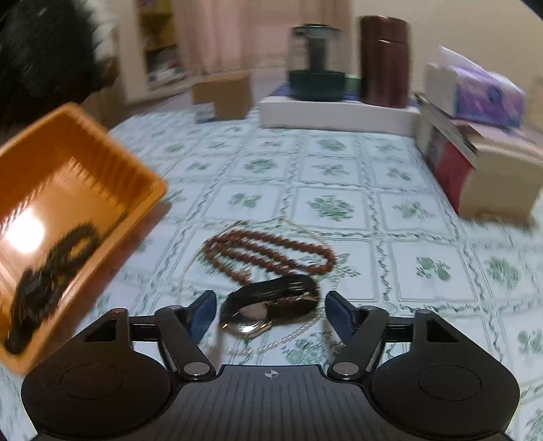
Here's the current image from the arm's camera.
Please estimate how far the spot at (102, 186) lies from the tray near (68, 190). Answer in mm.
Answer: about 51 mm
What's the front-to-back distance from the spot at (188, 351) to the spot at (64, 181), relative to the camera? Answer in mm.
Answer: about 189 mm
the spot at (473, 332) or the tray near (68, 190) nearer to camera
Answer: the spot at (473, 332)
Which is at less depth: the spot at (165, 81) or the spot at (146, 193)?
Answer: the spot at (146, 193)
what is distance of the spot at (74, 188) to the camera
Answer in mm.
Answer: about 259 mm
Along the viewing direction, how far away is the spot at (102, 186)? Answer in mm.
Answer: about 283 mm
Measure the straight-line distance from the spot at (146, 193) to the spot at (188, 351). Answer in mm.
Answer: about 259 mm
